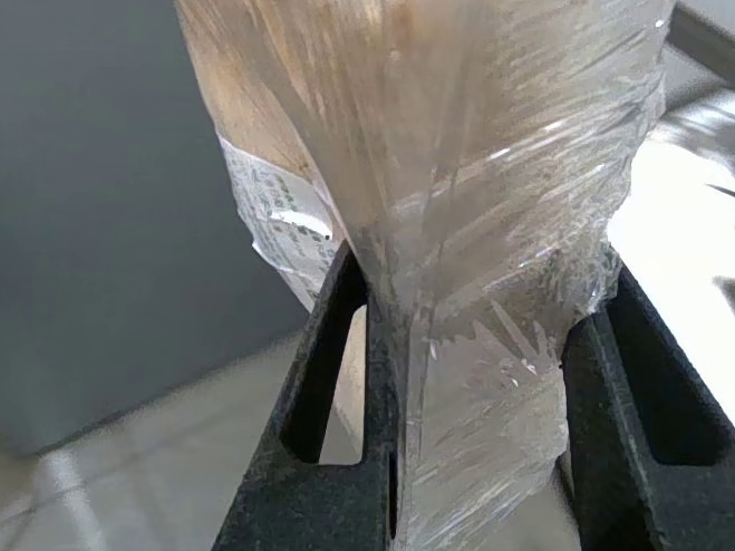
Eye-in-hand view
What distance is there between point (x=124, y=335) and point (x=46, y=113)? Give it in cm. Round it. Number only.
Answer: 37
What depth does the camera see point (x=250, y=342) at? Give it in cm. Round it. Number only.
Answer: 117
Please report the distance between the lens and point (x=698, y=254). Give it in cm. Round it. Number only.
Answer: 136
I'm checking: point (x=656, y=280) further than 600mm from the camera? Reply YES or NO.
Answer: YES
